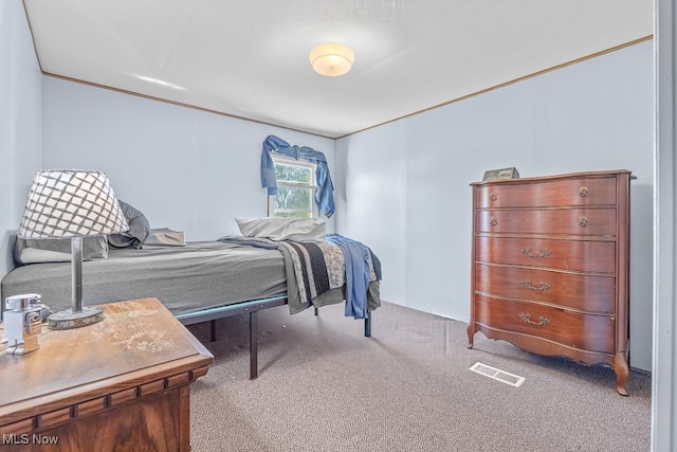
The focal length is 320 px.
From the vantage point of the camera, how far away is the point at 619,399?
5.98ft

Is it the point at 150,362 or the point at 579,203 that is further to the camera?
the point at 579,203

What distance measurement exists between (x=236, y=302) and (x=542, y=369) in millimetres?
2075

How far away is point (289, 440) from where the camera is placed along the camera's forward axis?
1.47 m

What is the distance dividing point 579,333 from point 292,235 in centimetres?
210

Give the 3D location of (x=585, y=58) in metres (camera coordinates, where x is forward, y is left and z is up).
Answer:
(2.41, -1.84, 1.25)

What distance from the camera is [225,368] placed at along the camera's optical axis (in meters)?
2.18

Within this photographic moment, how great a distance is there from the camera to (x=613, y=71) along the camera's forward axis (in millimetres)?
2307

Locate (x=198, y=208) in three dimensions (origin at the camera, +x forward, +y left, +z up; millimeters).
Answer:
(3486, 1512, 194)

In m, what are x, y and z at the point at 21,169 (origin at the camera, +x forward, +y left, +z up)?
(1.84, 1.80, 0.32)

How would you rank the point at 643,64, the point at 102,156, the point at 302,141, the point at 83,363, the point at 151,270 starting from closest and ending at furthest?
the point at 83,363, the point at 151,270, the point at 643,64, the point at 102,156, the point at 302,141

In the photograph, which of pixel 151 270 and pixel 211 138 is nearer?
pixel 151 270

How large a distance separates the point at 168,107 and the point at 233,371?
8.69 feet

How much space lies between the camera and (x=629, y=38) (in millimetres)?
2152

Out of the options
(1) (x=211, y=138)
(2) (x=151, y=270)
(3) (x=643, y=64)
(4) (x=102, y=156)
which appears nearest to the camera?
(2) (x=151, y=270)

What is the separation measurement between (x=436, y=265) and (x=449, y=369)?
4.65 ft

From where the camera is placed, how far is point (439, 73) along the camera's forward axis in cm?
266

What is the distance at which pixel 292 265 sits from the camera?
7.49ft

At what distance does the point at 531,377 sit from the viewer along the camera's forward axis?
6.79 ft

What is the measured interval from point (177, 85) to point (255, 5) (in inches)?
56.7

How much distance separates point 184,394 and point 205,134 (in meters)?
3.30

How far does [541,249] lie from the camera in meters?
2.17

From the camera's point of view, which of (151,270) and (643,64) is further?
(643,64)
